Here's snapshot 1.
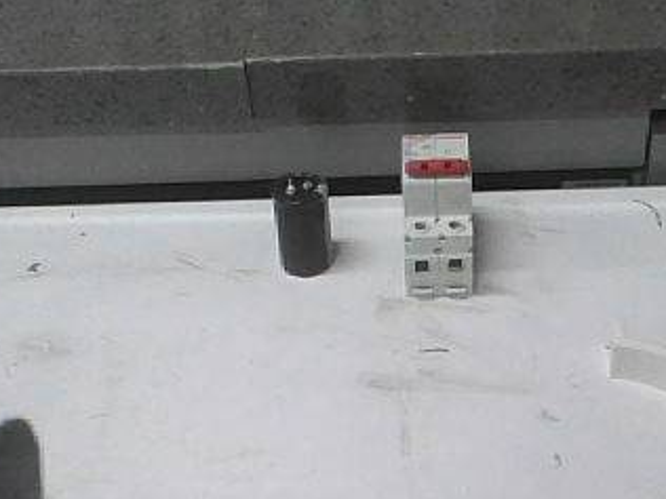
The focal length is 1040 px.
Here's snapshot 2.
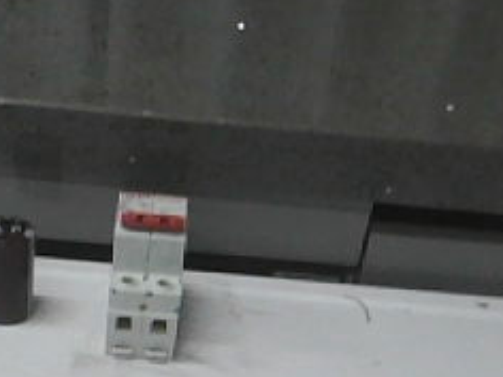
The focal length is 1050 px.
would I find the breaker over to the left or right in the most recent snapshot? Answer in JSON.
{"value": "left"}
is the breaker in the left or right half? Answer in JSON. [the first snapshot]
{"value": "right"}
